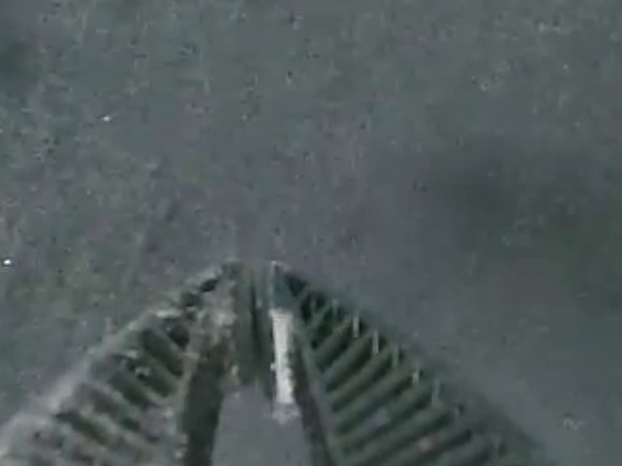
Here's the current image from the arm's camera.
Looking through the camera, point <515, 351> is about 223 millimeters away.
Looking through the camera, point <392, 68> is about 205 millimeters away.
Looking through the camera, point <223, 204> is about 203 millimeters away.
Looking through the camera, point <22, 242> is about 196 millimeters away.
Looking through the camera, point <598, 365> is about 229 millimeters away.
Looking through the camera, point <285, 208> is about 205 millimeters away.
